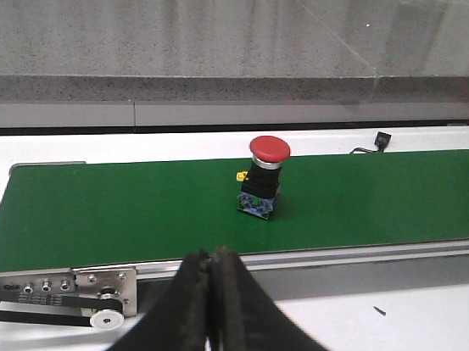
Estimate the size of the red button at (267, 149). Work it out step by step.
Actual size: about 3.7 cm
Edges: (250, 149), (290, 149)
Apparent size = 290 - 250 = 40 px
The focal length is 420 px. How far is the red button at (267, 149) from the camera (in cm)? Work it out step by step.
Depth = focal length * actual size / apparent size = 420 * 3.7 / 40 = 38.9 cm
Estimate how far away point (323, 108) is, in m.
0.689
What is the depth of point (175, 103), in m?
0.640
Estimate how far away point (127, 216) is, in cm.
40.5
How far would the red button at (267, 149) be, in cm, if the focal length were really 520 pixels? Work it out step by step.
Depth = focal length * actual size / apparent size = 520 * 3.7 / 40 = 48.1 cm
